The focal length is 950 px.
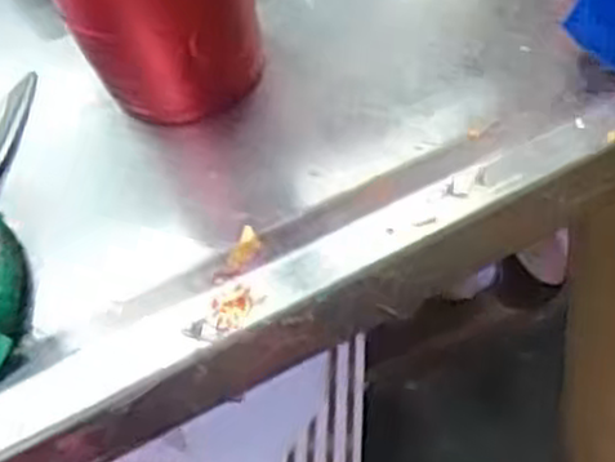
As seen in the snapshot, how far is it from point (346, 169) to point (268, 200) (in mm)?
36

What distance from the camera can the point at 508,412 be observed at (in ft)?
3.560

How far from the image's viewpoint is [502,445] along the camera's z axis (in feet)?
3.510

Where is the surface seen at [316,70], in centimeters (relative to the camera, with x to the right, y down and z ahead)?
(0.4, -7.8, 46.0)

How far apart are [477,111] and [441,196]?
58mm

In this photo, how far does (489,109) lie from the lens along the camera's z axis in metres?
0.432

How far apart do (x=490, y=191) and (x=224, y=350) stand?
12.5 cm

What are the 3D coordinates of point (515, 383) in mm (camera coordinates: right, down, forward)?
(241, 177, 1100)

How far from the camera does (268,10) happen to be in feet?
1.603

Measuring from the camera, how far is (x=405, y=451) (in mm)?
1063

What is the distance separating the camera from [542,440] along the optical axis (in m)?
1.071

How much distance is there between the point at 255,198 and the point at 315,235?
0.038 m

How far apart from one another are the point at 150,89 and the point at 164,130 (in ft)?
0.098

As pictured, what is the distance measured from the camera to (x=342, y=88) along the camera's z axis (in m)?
0.453

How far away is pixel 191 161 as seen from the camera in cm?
44.7

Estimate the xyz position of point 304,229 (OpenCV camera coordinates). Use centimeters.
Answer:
(0.0, -0.1, 41.0)

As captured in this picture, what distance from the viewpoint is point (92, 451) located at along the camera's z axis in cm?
39.6
